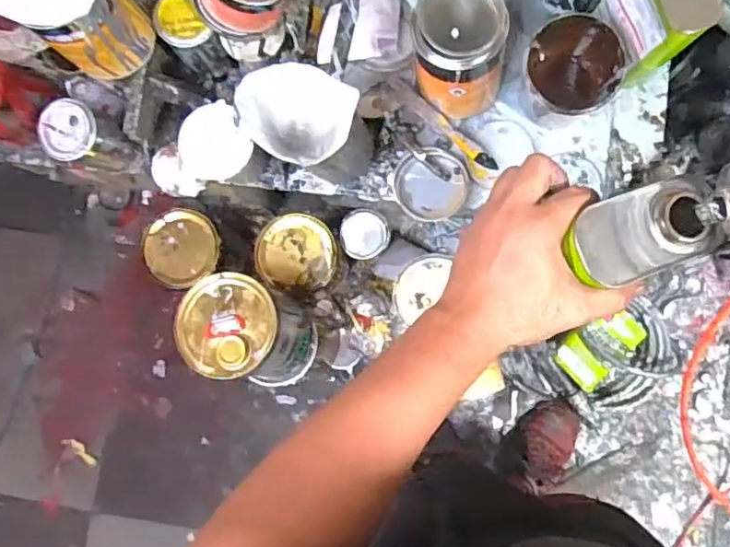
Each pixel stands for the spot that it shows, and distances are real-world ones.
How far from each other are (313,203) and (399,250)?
23.7cm

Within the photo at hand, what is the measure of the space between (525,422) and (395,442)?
985mm

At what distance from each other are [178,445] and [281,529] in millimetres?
1243

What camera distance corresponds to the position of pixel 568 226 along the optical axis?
0.396 metres

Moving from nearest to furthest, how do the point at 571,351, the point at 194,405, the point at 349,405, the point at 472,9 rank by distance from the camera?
the point at 349,405, the point at 472,9, the point at 571,351, the point at 194,405

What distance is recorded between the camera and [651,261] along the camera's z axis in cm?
39.9

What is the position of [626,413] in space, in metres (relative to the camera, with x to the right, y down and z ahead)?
(0.577, 0.309, 1.278)

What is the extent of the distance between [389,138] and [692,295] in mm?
864

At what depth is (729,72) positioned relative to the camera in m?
0.879

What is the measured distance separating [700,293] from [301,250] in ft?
2.860

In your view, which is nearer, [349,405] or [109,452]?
[349,405]

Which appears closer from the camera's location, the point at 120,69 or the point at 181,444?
the point at 120,69

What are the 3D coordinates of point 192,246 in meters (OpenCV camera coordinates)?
(-0.345, -0.056, 1.241)

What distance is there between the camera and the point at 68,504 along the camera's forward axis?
1.530m

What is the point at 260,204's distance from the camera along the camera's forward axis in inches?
56.73

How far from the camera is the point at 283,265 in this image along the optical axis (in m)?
1.207

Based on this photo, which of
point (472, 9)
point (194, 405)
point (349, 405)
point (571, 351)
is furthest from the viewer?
point (194, 405)

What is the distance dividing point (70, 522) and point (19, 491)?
0.145 meters

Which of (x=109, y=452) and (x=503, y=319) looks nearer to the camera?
(x=503, y=319)

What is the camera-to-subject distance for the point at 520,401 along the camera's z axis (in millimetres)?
1320

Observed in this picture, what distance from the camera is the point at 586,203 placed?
0.402 metres

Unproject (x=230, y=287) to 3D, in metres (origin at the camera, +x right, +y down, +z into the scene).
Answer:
(-0.215, 0.023, 0.996)

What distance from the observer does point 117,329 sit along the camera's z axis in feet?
4.978
